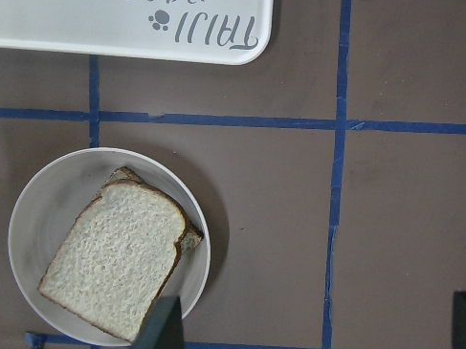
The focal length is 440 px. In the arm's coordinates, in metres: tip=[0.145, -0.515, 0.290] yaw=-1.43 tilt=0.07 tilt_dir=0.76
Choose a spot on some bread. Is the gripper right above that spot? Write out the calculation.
Bread: pixel (114, 262)
Spot straight below the gripper: (305, 189)
Error right in the picture ≈ -0.191 m
Error up in the picture ≈ -0.067 m
Picture right, in the arm's axes = (cos(yaw), sin(yaw)) = (cos(-1.43), sin(-1.43)) = (0.140, -0.990)
Picture up, in the arm's axes = (-sin(yaw), cos(yaw)) = (0.990, 0.140)
Move = error right × picture right + error up × picture up = -0.191 × (0.140, -0.990) + (-0.067) × (0.990, 0.140) = (-0.093, 0.180) m
Target = tip + move = (0.145, -0.515) + (-0.093, 0.180) = (0.052, -0.335) m
Length of the move = √((-0.093)² + 0.180²) = 0.203 m
Lined up (within 0.02 m)? 0.203 ≥ 0.02, so no
